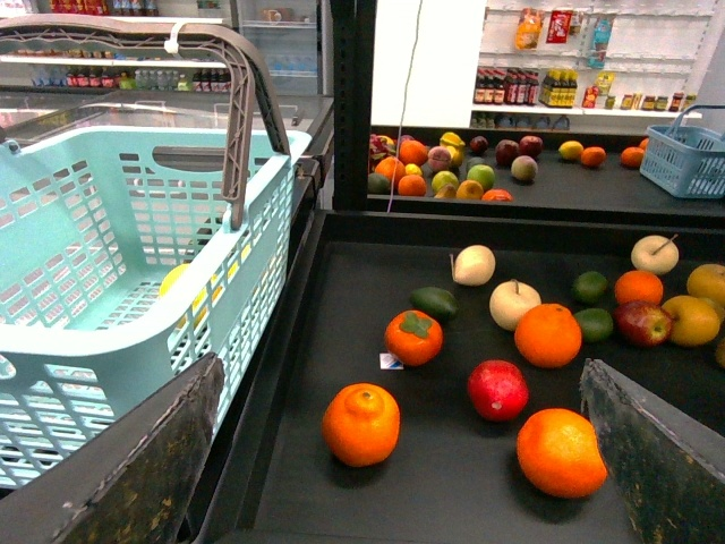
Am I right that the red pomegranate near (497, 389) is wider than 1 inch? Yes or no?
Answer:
yes
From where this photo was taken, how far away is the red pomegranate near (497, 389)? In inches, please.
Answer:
22.7 inches
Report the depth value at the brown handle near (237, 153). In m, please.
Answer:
0.297 metres
